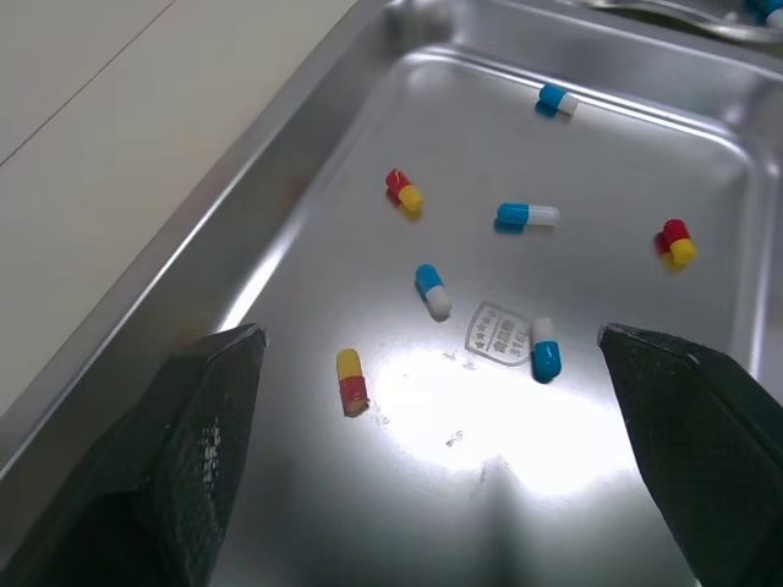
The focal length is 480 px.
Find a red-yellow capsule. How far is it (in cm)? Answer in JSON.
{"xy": [349, 367], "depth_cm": 15.5}
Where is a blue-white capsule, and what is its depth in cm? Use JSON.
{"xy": [547, 366], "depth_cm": 15.3}
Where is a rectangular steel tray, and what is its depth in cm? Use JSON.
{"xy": [480, 476], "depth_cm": 14.2}
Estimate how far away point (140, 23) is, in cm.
25.6
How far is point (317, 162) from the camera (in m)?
0.201
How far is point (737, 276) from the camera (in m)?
0.174
